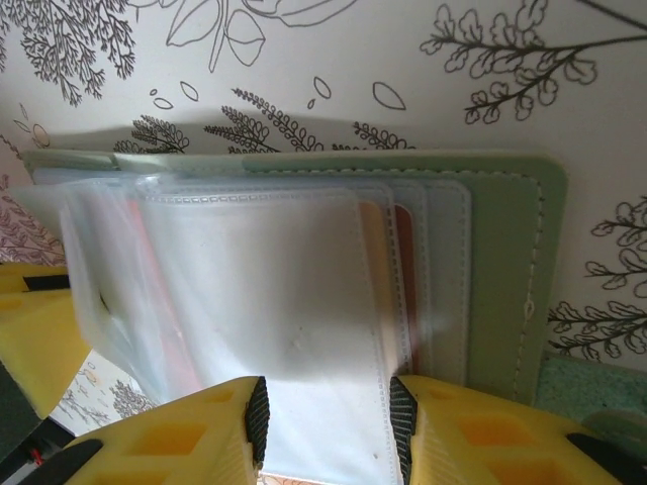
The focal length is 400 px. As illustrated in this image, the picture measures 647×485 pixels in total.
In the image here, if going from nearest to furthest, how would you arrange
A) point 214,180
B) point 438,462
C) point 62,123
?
point 438,462
point 214,180
point 62,123

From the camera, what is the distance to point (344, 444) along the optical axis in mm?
119

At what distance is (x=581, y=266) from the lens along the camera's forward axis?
67mm

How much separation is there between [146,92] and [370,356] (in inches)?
3.35

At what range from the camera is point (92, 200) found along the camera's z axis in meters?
0.110

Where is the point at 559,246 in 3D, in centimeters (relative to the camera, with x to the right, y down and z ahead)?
(4.0, 0.1, 6.7)

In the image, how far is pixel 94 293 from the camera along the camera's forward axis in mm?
125

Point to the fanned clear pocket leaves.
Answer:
[273,303]

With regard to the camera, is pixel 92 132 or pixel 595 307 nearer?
pixel 595 307

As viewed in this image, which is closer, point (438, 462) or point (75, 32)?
point (438, 462)

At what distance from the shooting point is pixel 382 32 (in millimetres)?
65

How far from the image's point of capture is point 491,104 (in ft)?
0.205

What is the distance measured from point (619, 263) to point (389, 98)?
4.7cm

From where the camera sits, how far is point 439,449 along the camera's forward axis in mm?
61

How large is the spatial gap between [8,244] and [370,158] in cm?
19.0

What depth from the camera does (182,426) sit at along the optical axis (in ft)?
0.228

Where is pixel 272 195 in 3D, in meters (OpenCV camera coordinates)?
(-0.012, -0.010, 0.086)

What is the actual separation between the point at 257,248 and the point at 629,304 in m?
0.073
